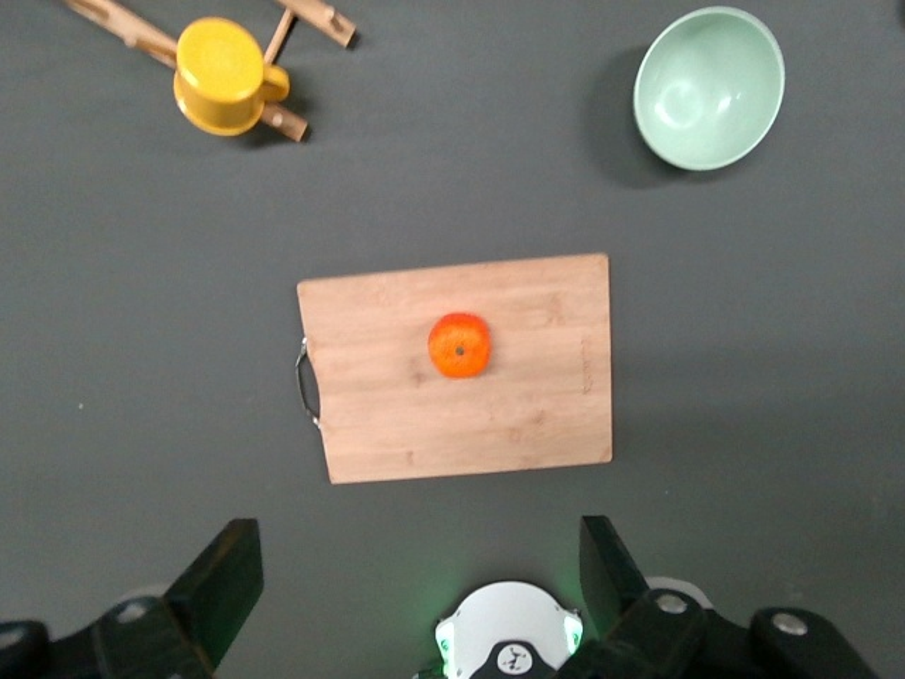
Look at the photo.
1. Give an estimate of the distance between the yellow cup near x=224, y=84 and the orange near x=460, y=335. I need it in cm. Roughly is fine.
Somewhere around 30 centimeters.
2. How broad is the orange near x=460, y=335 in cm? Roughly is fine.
Probably around 6 centimeters.
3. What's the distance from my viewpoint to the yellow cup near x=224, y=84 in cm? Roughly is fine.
Depth: 44 centimeters.
